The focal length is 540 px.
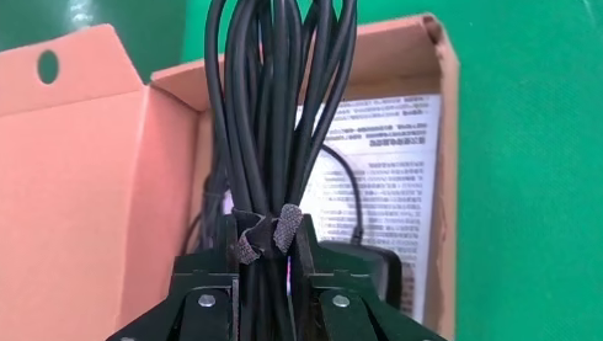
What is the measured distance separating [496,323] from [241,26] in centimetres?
18.7

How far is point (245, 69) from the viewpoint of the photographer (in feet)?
0.52

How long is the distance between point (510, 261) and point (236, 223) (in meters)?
0.16

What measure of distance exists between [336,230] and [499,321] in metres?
0.09

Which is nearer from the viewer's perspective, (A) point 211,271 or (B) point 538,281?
(A) point 211,271

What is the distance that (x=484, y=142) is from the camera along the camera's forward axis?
282mm

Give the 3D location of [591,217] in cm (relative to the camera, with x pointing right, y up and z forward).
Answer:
(12.8, -2.2, 25.4)

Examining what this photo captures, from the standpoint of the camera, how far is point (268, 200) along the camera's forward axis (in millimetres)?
158

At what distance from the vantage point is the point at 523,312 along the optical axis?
0.838ft

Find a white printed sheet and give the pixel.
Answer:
[383,154]

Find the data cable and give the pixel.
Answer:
[279,69]

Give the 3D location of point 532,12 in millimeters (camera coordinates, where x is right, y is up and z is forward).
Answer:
(112, 77, 288)

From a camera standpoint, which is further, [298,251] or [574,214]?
[574,214]

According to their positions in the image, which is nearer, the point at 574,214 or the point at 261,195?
the point at 261,195

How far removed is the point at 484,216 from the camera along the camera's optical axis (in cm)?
27.3

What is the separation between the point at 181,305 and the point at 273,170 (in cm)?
5.2

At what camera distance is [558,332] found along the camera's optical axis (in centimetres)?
24.8

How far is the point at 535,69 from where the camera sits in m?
0.28

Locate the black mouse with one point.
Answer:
[383,273]

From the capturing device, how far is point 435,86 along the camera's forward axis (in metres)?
0.29
